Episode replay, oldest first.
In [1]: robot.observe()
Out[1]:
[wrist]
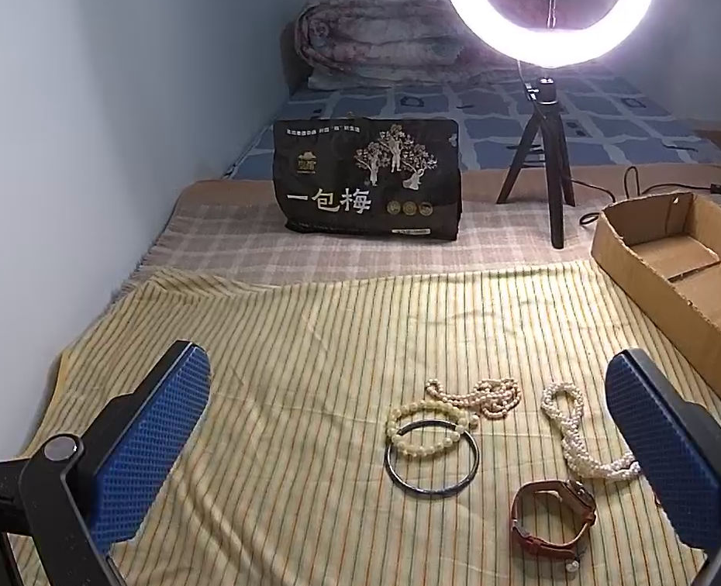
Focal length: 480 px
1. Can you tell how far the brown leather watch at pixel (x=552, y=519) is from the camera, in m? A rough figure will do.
Depth: 0.30 m.
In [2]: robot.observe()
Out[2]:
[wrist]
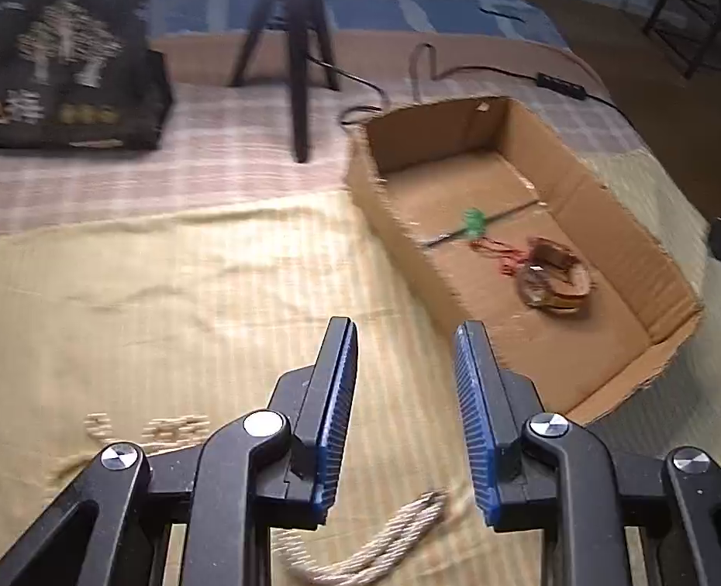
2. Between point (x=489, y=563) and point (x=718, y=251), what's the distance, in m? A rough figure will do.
About 0.21 m, straight-line.
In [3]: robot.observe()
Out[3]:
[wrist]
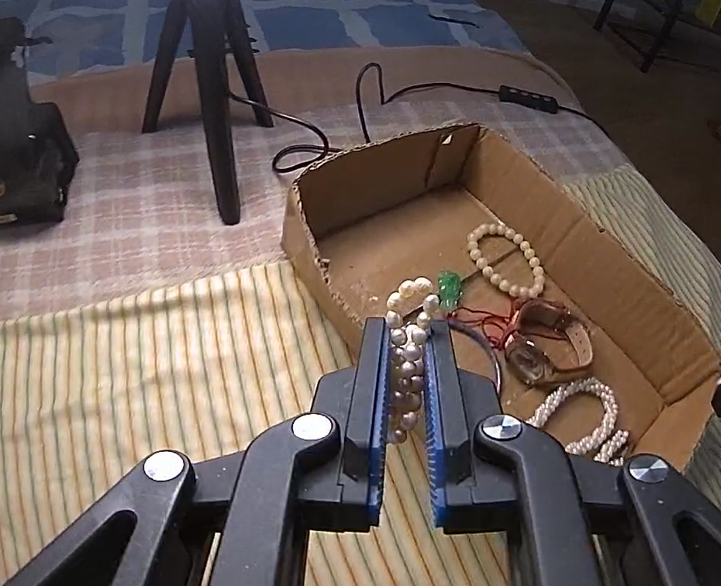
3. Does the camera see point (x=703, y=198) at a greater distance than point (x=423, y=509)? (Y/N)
Y
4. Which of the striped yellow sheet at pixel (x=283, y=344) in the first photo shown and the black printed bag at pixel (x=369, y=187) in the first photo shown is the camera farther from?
Farther: the black printed bag
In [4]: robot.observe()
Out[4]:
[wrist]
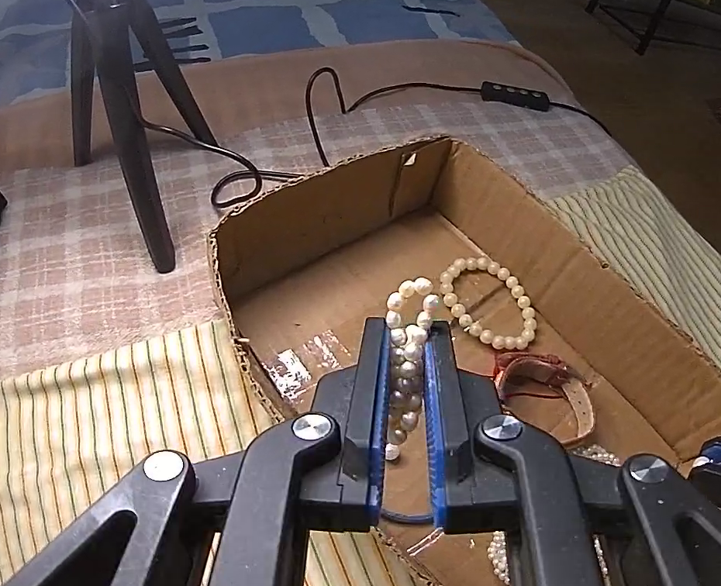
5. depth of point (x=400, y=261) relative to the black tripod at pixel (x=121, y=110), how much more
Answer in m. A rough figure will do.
Around 0.07 m deeper.
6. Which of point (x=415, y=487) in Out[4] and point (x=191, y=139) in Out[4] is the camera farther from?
I think point (x=191, y=139) in Out[4].
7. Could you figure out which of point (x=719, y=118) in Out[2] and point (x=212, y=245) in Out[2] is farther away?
Farther: point (x=719, y=118) in Out[2]
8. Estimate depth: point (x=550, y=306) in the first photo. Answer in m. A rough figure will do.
Point (x=550, y=306) in the first photo sits about 0.46 m away.
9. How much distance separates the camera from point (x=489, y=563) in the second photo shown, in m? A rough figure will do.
Point (x=489, y=563) in the second photo shown sits about 0.25 m away.
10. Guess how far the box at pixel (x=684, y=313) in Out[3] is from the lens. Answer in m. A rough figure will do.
0.26 m, roughly.
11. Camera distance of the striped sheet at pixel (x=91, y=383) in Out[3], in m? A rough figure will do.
0.24 m from the camera.
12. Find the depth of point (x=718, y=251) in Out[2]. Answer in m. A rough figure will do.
0.16 m, roughly.
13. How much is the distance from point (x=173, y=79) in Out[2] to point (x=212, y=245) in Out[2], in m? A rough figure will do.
approx 0.22 m
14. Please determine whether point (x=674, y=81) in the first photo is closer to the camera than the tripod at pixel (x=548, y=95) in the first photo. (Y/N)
N
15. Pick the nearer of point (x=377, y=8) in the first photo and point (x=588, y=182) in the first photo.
That would be point (x=588, y=182) in the first photo.
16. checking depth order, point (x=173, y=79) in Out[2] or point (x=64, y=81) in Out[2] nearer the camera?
That would be point (x=64, y=81) in Out[2].
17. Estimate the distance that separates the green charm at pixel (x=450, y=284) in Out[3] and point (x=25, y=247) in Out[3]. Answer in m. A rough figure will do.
Looks like 0.30 m.
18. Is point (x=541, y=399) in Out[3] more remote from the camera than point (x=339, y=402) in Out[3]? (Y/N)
Y
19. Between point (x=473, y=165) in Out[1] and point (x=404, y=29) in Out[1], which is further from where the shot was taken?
Point (x=404, y=29) in Out[1], it's more distant.
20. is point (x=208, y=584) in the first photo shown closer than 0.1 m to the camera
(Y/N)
N
